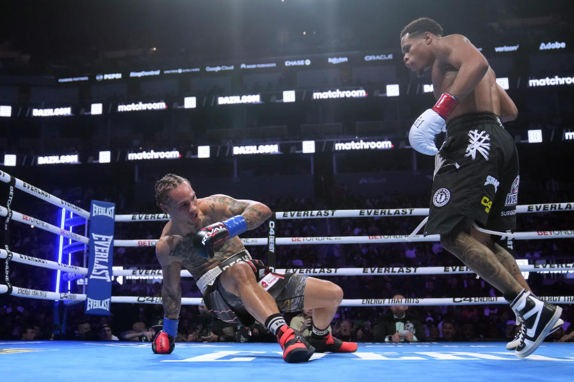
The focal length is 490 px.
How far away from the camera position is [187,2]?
20.8 meters

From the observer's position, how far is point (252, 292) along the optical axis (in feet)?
7.04

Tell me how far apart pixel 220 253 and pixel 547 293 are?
11.4 meters

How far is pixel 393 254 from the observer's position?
11850 millimetres

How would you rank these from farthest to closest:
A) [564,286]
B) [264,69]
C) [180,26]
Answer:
[180,26] → [264,69] → [564,286]

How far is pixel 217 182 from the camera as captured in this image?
59.3 feet

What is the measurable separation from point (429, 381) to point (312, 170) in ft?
55.4

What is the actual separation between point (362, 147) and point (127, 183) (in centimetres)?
890

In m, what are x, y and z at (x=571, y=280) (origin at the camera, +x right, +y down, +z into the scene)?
(6.80, 2.14, 11.80)

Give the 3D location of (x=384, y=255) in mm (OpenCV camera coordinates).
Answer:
(2323, 1550, 11842)

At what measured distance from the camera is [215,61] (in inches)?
767

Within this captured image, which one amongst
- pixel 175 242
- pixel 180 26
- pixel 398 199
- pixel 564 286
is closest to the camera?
pixel 175 242

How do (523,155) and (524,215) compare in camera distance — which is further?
(523,155)

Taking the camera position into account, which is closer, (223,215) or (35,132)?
(223,215)

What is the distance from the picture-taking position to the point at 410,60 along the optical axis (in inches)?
95.9

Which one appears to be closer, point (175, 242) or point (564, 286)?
point (175, 242)

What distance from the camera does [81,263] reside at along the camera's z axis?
1210 centimetres

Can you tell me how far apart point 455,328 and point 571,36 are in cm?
1418

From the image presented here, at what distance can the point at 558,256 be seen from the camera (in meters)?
12.4

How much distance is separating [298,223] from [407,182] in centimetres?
471

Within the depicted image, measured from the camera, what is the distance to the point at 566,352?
2.44 m

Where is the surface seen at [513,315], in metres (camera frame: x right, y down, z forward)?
(4.38, 2.42, 9.56)

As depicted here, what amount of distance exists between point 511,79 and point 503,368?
15.7m
